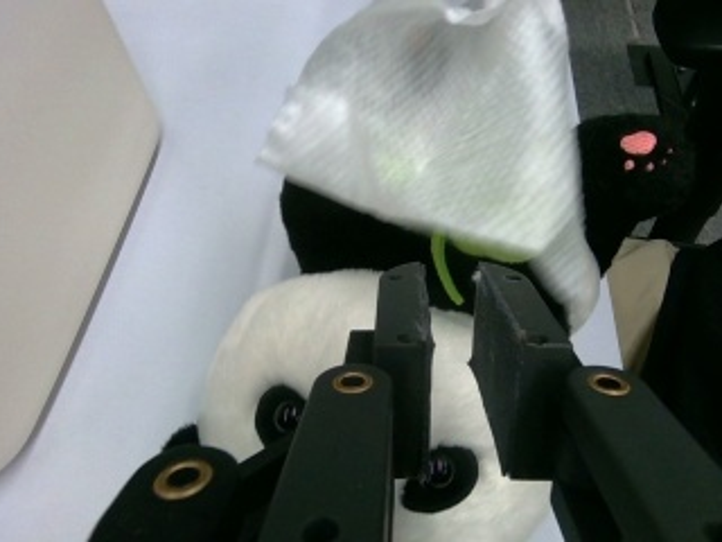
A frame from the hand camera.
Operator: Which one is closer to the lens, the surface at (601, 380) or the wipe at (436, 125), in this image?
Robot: The surface at (601, 380) is the nearer one.
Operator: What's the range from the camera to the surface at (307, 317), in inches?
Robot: 6.5 in.
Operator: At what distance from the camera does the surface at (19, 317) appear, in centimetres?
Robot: 23.2 cm or so.
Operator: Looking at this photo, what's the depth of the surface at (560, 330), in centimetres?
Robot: Somewhere near 7.9 cm.
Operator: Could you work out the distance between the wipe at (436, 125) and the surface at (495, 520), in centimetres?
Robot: I'd say 12.9 cm.
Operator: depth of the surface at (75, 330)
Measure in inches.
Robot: 10.7 in.
